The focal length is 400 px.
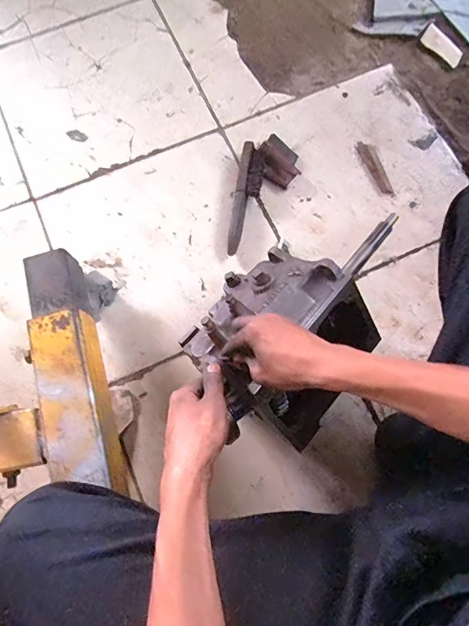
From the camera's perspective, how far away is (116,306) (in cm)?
71.8

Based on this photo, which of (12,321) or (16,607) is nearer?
(16,607)

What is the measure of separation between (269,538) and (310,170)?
25.23 inches

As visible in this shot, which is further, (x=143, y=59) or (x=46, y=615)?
(x=143, y=59)

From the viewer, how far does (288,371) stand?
38.4cm

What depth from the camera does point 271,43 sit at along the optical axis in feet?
2.832

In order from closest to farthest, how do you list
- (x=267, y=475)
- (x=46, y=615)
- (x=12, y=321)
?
(x=46, y=615)
(x=267, y=475)
(x=12, y=321)

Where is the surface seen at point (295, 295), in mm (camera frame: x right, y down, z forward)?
(78, -23, 510)

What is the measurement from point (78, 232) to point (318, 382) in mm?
585

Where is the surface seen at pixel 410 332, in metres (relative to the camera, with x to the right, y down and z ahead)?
(0.308, 0.034, 0.694)

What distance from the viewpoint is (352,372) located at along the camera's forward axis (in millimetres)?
364

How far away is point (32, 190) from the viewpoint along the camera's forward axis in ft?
2.578

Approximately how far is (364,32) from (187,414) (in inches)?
36.63

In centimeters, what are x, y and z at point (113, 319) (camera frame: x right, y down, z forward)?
(-21.7, 1.2, 71.2)

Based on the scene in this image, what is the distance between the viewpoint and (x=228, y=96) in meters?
0.833

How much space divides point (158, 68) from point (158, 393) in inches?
27.23

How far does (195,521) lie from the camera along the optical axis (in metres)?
0.323

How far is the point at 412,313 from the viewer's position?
0.708 metres

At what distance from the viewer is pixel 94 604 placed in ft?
1.120

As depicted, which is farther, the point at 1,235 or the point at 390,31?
the point at 390,31

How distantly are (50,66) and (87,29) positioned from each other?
0.417ft

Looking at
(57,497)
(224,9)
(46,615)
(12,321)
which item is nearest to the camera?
(46,615)

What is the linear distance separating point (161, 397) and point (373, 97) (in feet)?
2.433
